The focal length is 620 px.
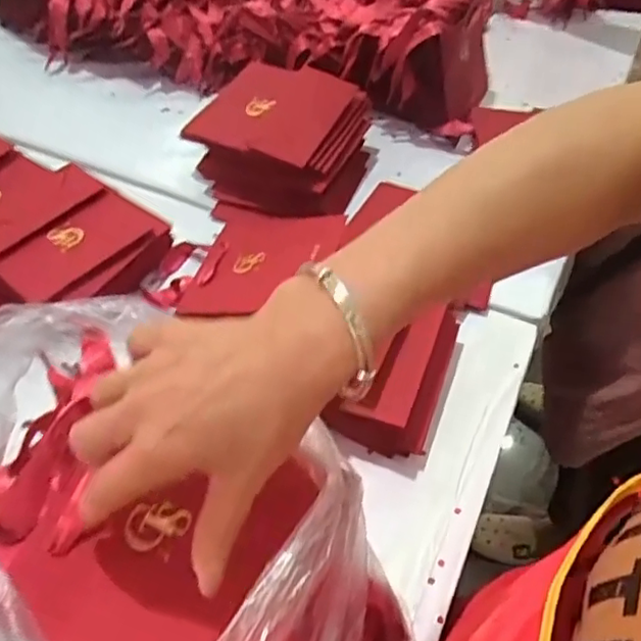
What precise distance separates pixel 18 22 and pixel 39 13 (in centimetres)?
7.5

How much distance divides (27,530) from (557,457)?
2.497 feet

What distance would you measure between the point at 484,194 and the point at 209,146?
490 millimetres

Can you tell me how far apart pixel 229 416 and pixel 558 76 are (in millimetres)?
976

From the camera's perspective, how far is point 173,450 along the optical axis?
25.5 centimetres

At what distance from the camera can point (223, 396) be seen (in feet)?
0.829

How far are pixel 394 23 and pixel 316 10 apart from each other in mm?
125

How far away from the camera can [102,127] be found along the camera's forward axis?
850 mm

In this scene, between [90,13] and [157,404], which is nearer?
[157,404]

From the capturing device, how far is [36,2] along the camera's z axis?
88.1cm

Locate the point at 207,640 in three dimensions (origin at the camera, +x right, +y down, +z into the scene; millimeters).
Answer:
(-54, 153, 299)

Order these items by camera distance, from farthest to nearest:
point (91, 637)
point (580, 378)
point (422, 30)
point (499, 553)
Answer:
1. point (499, 553)
2. point (580, 378)
3. point (422, 30)
4. point (91, 637)

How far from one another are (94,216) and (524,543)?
1.117 meters

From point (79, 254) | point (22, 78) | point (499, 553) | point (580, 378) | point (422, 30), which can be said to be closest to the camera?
point (79, 254)

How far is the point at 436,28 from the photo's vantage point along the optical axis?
2.265ft

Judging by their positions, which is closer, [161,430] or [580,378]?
[161,430]

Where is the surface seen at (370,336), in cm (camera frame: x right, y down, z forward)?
(2.0, 0.6, 25.2)

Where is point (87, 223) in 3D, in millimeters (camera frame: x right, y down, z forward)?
(-235, -98, 629)

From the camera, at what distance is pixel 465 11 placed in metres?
0.730

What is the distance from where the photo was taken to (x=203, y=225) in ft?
2.347

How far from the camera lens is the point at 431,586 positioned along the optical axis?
472 millimetres

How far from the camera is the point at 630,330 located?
2.336 ft
